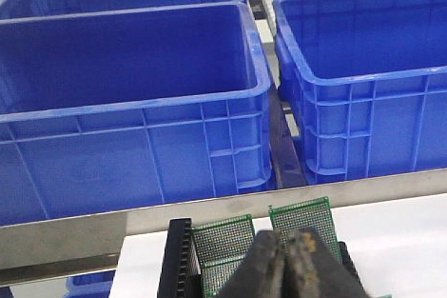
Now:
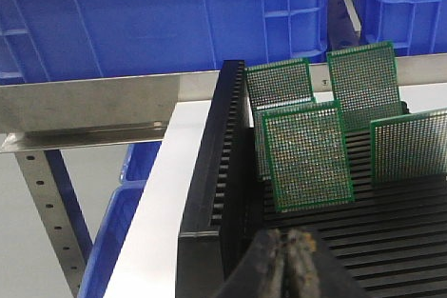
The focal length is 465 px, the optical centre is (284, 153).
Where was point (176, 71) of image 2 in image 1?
[123, 208]
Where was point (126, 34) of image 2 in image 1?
[73, 178]
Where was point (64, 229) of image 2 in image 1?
out of view
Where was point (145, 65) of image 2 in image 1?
[93, 203]
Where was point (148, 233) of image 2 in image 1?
out of view
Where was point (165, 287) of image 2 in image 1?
out of view
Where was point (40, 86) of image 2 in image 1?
out of view
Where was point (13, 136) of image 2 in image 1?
out of view
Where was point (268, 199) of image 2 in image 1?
out of view
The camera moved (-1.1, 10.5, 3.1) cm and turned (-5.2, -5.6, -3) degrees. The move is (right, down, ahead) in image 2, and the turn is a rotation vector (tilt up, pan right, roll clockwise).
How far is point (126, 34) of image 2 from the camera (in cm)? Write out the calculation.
In image 1: (73, 178)
Lens distortion: small
With the camera's turn undone = (73, 178) rotated by (5.2, 5.6, 3) degrees = (126, 126)
Shift in y = 126 - 34 = 92 px
Pixels from centre = 126 - 153 = -27 px
Depth = (focal length · move down - pixels from centre · move ahead) / shift = (465 · 10.5 - (-27) · 3.1) / 92 = (4882.5 - (-83.7)) / 92 = 4966.2 / 92 = 54.0 cm
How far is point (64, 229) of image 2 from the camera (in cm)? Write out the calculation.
In image 1: out of view, so can't triangulate
Estimated depth ≈ 83.8 cm
